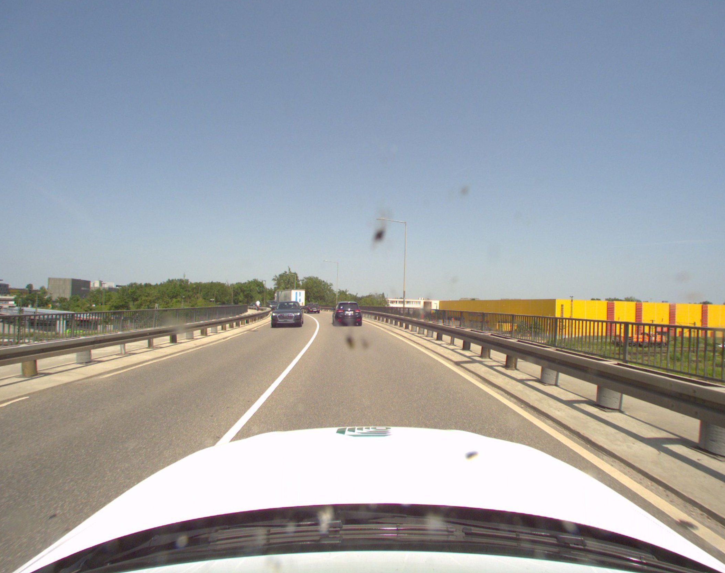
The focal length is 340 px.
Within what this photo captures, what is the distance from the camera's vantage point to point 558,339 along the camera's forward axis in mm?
9838

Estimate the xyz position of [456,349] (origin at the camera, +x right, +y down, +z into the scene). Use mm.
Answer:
(2777, 1850, 9863)

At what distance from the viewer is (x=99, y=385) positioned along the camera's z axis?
21.0 ft

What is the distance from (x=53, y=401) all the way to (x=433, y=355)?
814 centimetres

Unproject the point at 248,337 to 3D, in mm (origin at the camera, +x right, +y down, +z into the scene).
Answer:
(-5231, 2304, 15200)

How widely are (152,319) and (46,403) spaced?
11.1 meters

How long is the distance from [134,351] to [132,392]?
4891 millimetres

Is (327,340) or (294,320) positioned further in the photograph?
(294,320)

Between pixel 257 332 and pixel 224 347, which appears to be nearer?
pixel 224 347

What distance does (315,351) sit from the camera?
34.8 feet

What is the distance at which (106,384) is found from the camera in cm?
643

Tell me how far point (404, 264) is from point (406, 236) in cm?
251

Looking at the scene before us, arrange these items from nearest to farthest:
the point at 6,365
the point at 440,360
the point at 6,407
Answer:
the point at 6,407
the point at 6,365
the point at 440,360

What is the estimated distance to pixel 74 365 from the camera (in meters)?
7.63

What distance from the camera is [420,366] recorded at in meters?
7.89

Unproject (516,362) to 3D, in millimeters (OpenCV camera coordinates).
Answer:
(3245, 1589, 7053)

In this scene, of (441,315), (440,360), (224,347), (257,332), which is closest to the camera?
(440,360)

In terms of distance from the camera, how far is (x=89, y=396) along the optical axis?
18.3ft

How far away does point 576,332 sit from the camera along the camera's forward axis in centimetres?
912

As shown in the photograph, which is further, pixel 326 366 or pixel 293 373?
pixel 326 366

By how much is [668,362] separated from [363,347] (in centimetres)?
757

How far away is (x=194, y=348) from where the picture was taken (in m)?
11.5

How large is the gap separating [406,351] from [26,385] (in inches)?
338
